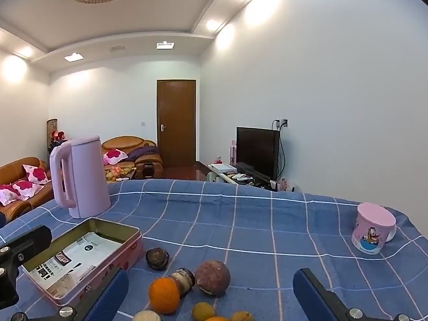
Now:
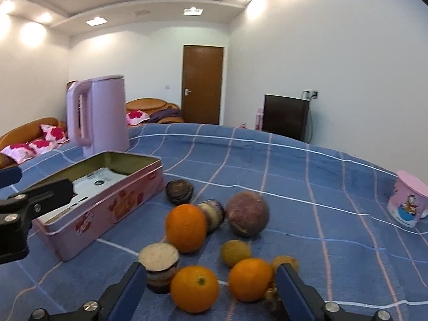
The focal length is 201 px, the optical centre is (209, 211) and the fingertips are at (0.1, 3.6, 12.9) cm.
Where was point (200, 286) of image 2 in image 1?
out of view
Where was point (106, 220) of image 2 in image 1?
[101, 288]
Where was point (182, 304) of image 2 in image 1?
out of view
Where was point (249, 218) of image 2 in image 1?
[212, 284]
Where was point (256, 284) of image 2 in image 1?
out of view
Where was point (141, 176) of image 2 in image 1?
[125, 249]
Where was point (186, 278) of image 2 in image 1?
out of view
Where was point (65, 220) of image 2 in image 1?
[71, 294]
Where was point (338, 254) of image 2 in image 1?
[292, 301]
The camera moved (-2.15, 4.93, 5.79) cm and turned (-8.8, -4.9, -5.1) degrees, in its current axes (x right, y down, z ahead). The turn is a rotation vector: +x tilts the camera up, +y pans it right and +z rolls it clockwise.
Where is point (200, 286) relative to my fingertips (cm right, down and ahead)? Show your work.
Same point in image 1: out of view, so can't triangulate
Depth ~ 12.8 cm
Right of the camera ~ -0.6 cm
Down from the camera ~ 5.1 cm
Offset = (right, down, depth) - fingertips = (-0.6, 5.1, 12.8) - (0.1, 3.6, 12.9) = (-0.7, 1.5, -0.1) cm
Between the fingers? maybe
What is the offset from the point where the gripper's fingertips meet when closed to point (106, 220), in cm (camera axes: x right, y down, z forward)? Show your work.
Same point in image 1: (101, 288)
Lens distortion: too large to triangulate
Depth ~ 21.5 cm
Right of the camera ~ -12.2 cm
Down from the camera ~ 1.1 cm
Offset = (right, down, depth) - fingertips = (-12.2, 1.1, 21.5) - (0.1, 3.6, 12.9) = (-12.3, -2.5, 8.6) cm
Between the fingers? no
